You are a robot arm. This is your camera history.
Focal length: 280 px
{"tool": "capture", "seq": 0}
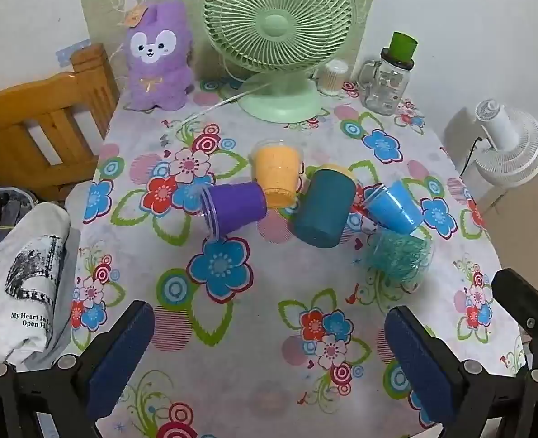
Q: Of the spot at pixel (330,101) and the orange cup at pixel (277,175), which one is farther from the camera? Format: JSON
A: {"answer": "spot at pixel (330,101)"}
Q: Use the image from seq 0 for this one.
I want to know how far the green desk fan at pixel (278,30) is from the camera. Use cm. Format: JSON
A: {"answer_cm": 30.5}
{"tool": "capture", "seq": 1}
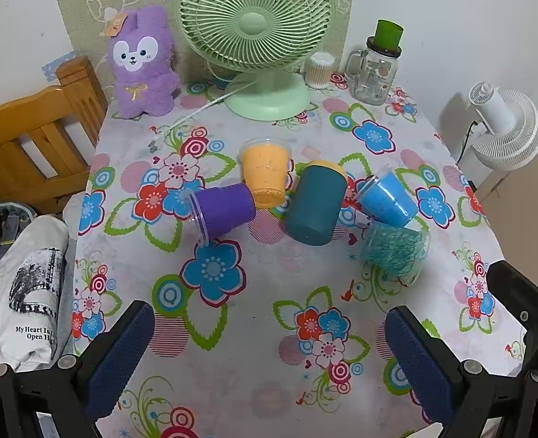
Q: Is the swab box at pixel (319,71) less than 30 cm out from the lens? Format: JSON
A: {"answer": false}
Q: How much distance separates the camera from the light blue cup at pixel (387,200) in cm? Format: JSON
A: {"answer_cm": 35.6}
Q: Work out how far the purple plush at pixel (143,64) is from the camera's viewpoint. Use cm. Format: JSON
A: {"answer_cm": 41.0}
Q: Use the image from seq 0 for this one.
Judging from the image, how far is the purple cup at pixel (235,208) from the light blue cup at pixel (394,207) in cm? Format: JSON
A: {"answer_cm": 21.7}
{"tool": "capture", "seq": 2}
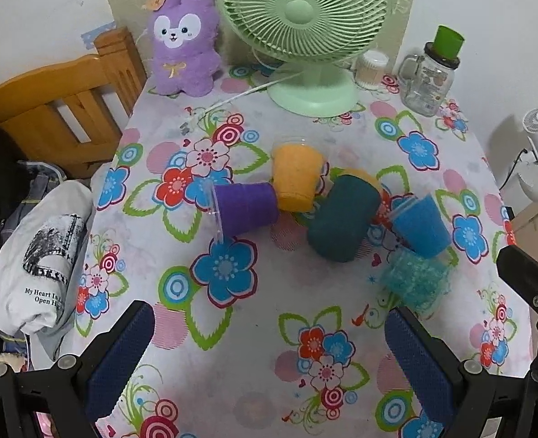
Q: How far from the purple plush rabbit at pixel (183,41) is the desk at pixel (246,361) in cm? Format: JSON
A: {"answer_cm": 49.6}
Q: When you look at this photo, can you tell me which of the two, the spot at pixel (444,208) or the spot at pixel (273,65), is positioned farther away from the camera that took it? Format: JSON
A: {"answer": "spot at pixel (273,65)"}
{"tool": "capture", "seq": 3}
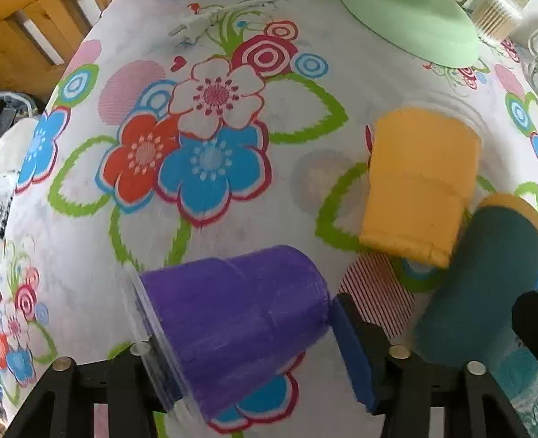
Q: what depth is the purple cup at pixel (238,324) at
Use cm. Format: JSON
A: {"answer_cm": 8.5}
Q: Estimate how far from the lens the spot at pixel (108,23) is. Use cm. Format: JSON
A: {"answer_cm": 20.9}
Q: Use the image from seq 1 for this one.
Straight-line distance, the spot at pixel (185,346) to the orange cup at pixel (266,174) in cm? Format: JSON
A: {"answer_cm": 24.4}
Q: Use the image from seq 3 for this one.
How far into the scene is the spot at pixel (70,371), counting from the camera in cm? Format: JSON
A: {"answer_cm": 5.9}
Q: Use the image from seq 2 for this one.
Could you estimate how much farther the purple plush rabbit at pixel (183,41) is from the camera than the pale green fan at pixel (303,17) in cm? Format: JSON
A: {"answer_cm": 13.5}
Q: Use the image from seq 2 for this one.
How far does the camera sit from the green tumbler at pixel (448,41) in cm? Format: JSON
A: {"answer_cm": 32.7}
